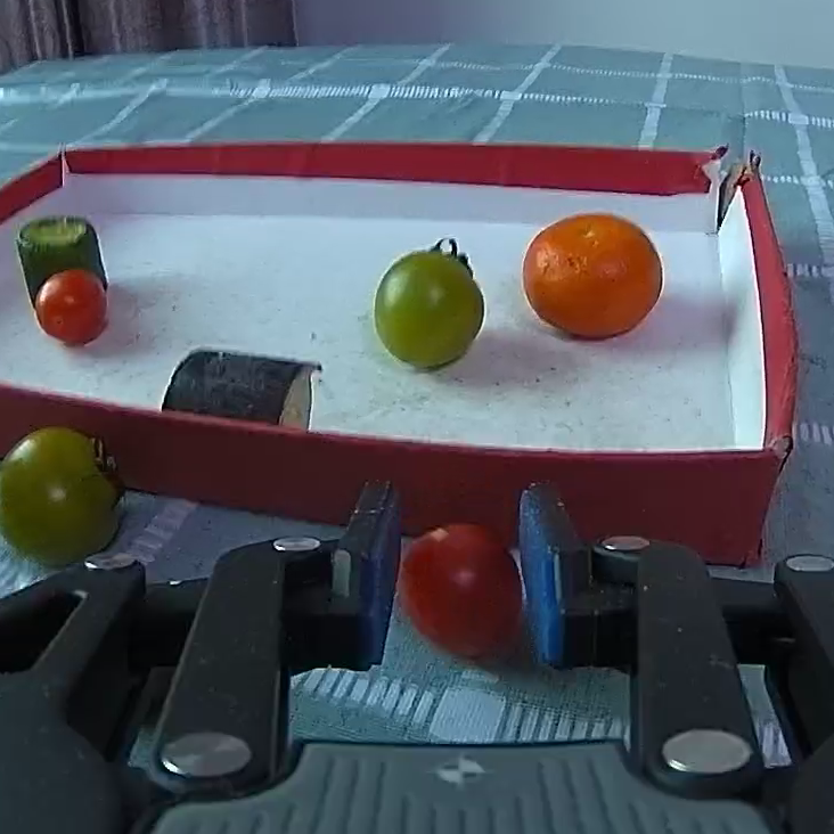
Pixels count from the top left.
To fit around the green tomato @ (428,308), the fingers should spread 3.5 cm.
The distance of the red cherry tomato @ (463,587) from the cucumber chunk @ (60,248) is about 22.4 cm.
